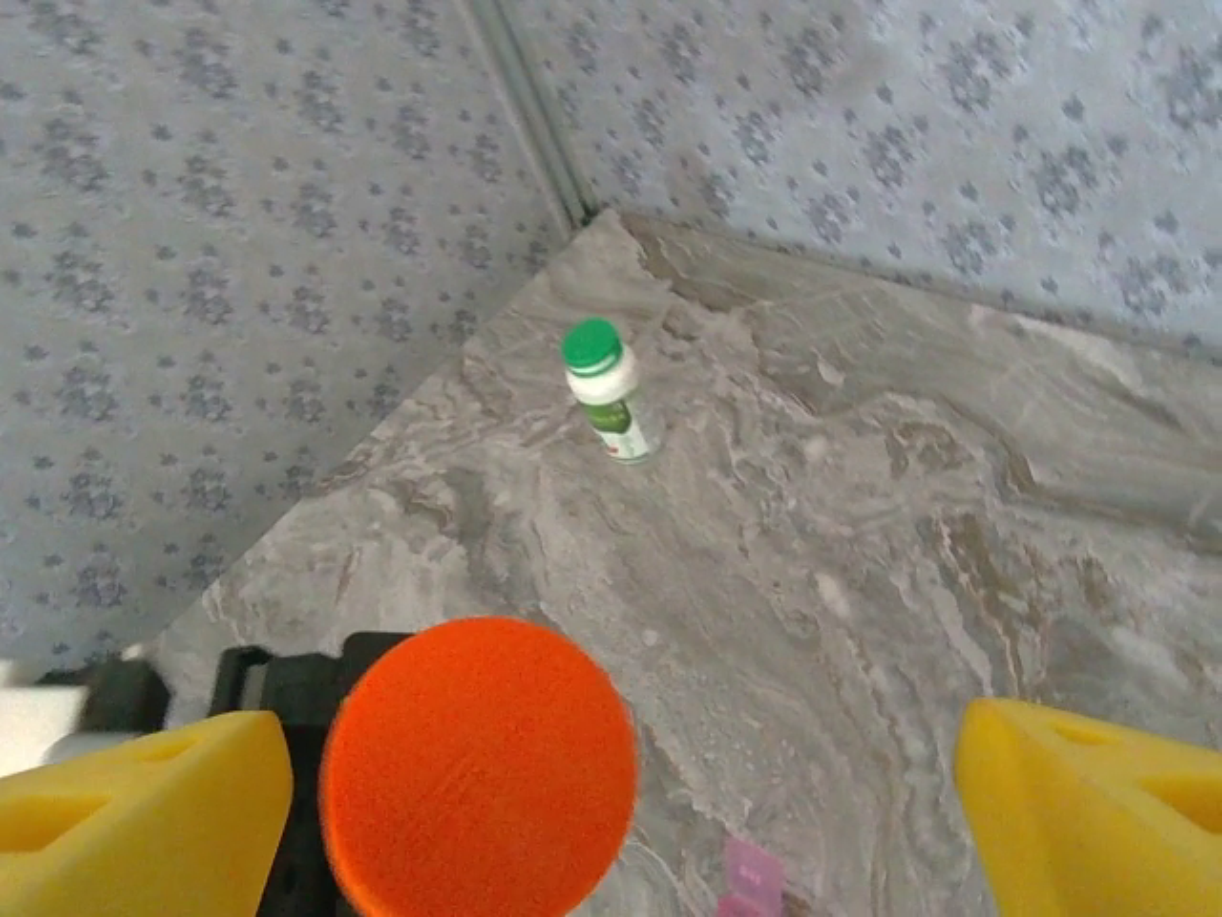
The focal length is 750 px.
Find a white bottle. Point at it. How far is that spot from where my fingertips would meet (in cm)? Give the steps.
Where the fingertips would meet: at (622, 741), depth ~ 9.3 cm
White bottle: at (600, 363), depth ~ 48.7 cm
Forward = object depth - fingertip depth = 48.7 - 9.3 = 39.4 cm
Right of the fingertips ~ -1.0 cm
Down from the fingertips ~ -9.8 cm
Distance = sqrt(forward**2 + right**2 + down**2) = sqrt(39.4**2 + (-1.0)**2 + (-9.8)**2) = 40.6 cm
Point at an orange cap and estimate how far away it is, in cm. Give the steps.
Location: (478, 784)
Edge pixels: (323, 767), (634, 767)
Apparent size = 634 - 323 = 311 px
Actual size ~ 5.0 cm
Distance from the camera = focal length * actual size / apparent size = 750 * 5.0 / 311 = 12.1 cm
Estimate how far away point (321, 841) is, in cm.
19.0
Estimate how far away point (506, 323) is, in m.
0.722
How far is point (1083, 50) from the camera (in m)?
0.396
